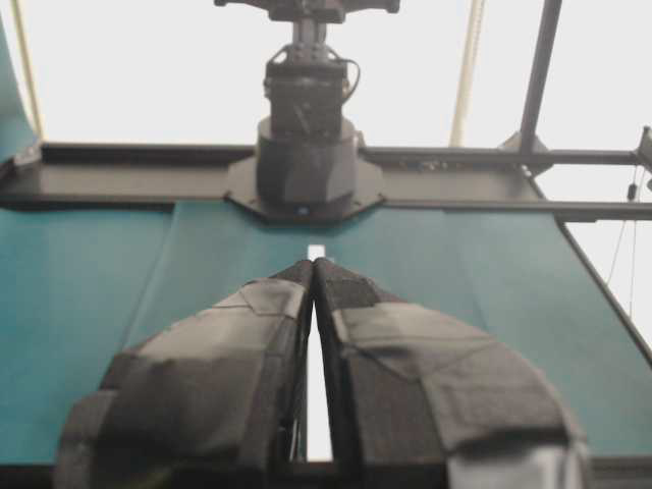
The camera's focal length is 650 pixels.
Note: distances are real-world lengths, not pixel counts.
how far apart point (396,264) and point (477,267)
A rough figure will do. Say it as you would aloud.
Seventy-seven millimetres.
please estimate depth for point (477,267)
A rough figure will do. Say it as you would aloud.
Six hundred twenty-five millimetres.
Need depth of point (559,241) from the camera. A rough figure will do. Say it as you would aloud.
Six hundred seventy-one millimetres.
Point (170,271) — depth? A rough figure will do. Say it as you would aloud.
Six hundred seven millimetres.
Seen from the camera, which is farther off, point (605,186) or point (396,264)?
Point (605,186).
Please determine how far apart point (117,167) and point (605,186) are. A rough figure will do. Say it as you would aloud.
Six hundred forty-one millimetres.
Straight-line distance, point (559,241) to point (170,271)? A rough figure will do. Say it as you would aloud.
Three hundred ninety-five millimetres.
